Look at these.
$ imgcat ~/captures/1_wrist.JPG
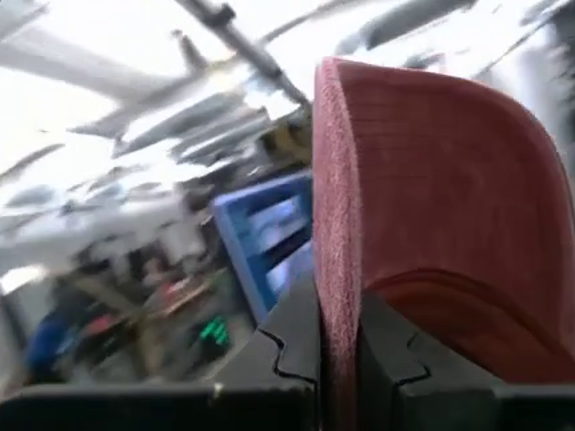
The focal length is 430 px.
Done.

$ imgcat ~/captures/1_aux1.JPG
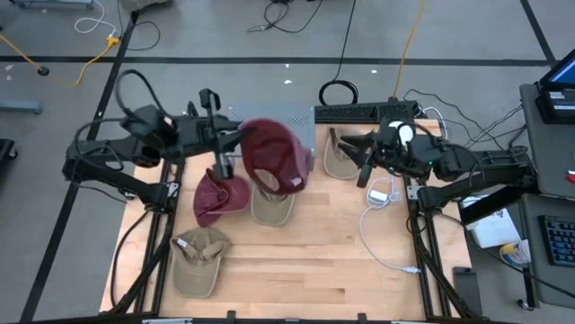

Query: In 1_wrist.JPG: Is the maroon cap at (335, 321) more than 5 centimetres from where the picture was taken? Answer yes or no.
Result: Yes.
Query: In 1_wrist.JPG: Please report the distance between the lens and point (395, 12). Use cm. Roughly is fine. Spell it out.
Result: Four hundred forty-three centimetres.
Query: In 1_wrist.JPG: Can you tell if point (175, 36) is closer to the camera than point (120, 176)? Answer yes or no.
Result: Yes.
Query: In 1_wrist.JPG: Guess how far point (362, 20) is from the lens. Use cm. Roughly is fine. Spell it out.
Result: Four hundred forty-three centimetres.
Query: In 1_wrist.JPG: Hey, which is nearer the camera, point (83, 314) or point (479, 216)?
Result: Point (479, 216).
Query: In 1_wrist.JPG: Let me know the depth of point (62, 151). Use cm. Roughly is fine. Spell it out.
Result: Four hundred ninety-one centimetres.
